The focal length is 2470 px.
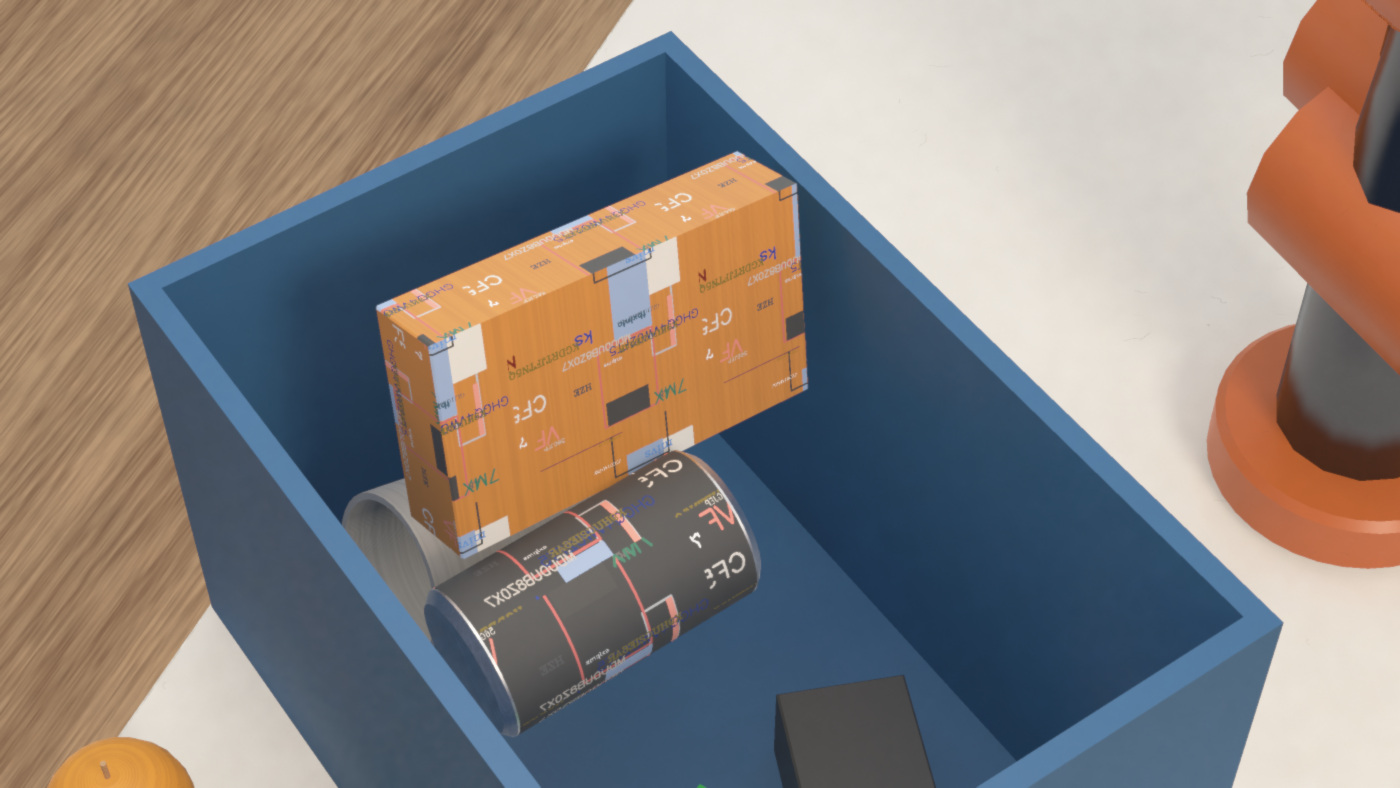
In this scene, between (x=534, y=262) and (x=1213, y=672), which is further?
(x=534, y=262)

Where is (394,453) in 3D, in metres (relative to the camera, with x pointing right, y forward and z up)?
(-0.140, 1.132, -0.027)

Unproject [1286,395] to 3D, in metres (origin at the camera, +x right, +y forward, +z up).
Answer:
(0.273, 1.151, -0.001)

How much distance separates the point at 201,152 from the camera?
232.5cm

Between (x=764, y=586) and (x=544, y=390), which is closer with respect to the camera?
(x=544, y=390)

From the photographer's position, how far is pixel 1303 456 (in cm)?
115.5

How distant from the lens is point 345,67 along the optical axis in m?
2.401

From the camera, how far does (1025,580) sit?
1.000m

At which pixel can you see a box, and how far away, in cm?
(595,350), 95.3 cm

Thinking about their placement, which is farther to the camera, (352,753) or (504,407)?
(352,753)

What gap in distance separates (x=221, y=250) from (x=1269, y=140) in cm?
61.9

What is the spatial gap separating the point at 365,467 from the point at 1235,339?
44.4cm

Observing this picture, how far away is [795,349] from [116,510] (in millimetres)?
1160

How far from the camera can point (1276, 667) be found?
1121 mm

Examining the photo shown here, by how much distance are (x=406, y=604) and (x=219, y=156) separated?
1.330 metres

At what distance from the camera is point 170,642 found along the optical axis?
1.966 m

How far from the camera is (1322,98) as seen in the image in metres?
1.061

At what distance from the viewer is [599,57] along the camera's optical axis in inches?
54.54
